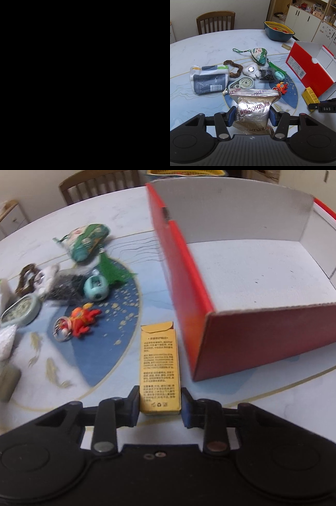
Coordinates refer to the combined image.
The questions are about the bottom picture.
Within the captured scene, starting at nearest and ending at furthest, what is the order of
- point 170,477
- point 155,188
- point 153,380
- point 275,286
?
1. point 170,477
2. point 153,380
3. point 155,188
4. point 275,286

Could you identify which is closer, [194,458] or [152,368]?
[194,458]

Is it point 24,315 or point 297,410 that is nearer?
point 297,410

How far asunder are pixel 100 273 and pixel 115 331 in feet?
0.286

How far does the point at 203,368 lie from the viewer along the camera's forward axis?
0.448 feet

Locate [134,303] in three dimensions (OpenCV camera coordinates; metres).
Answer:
(-0.036, -0.039, 0.210)

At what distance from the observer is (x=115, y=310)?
0.681 ft

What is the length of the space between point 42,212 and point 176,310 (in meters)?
1.221

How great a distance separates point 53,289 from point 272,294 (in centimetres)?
27.0

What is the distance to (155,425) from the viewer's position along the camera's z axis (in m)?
0.148

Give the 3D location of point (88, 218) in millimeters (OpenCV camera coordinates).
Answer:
(-172, -270, 343)

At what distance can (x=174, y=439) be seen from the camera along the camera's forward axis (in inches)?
5.49

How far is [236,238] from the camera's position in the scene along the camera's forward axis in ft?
0.837

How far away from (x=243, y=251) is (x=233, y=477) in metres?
0.275

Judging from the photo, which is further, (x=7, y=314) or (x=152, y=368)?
(x=7, y=314)

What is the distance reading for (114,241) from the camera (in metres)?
0.277

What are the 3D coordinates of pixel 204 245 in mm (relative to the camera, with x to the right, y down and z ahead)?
(52, -132, 248)

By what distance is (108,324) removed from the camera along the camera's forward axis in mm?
200

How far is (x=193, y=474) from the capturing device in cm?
4.4

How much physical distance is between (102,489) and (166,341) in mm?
110

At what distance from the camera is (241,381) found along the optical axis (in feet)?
0.536

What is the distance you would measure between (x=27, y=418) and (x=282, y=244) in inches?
17.17

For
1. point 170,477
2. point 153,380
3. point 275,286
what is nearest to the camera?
point 170,477
